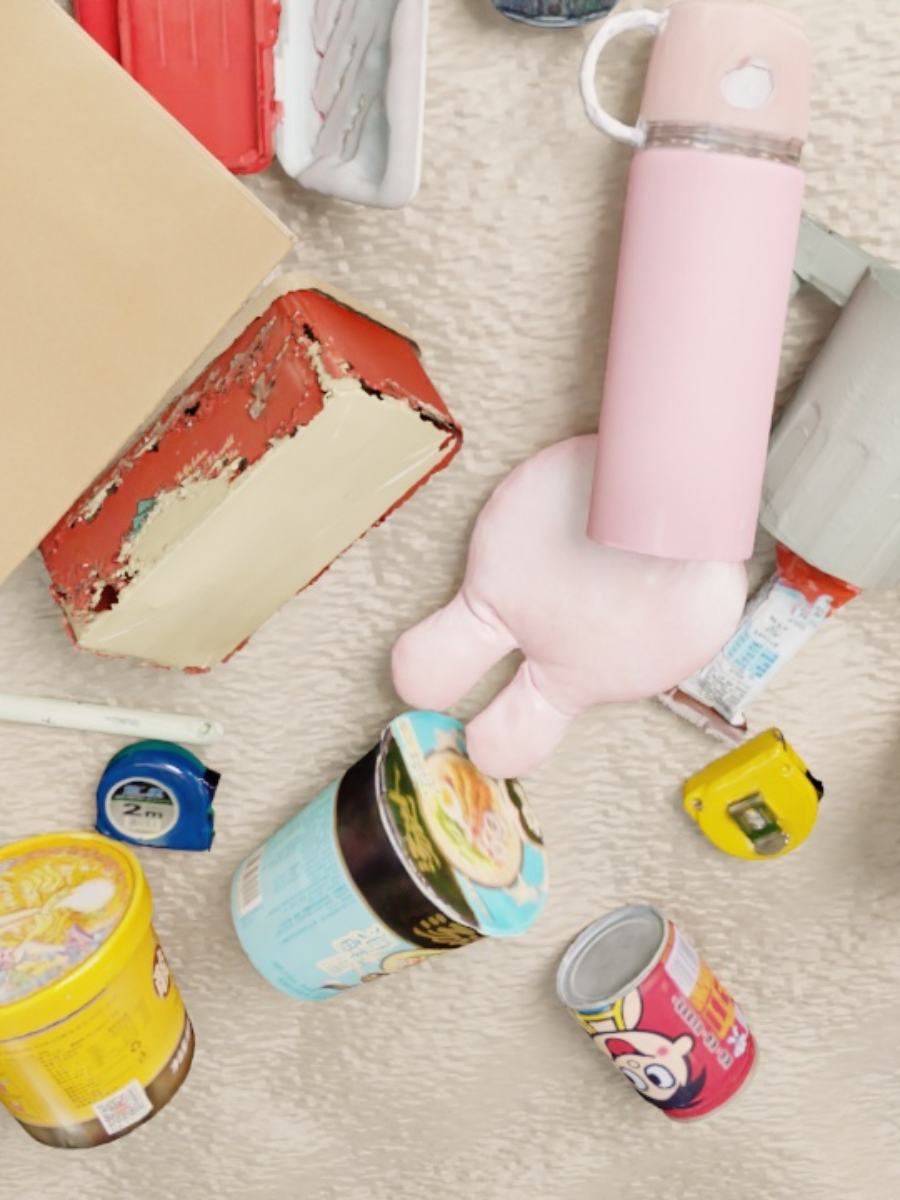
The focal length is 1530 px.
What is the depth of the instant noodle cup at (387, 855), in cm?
70.8
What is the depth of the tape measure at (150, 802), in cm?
73.4
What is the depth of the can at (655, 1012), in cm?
75.6
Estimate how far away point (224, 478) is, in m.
0.576
